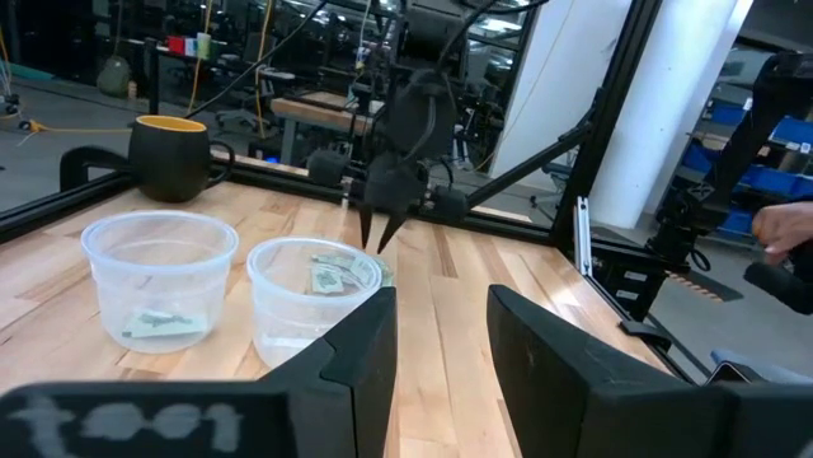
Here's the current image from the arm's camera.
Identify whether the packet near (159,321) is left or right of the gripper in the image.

left

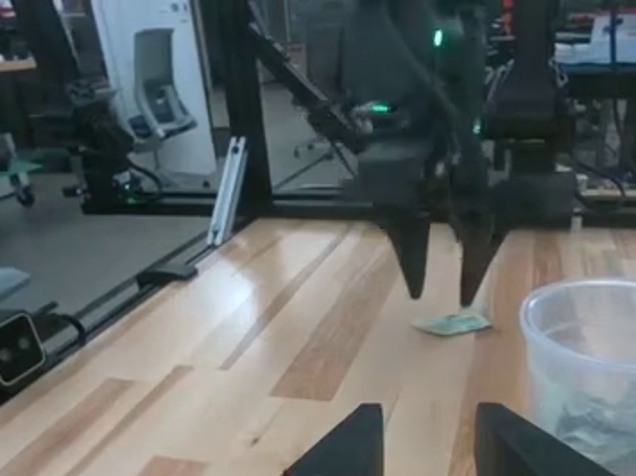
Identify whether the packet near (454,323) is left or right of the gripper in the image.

right

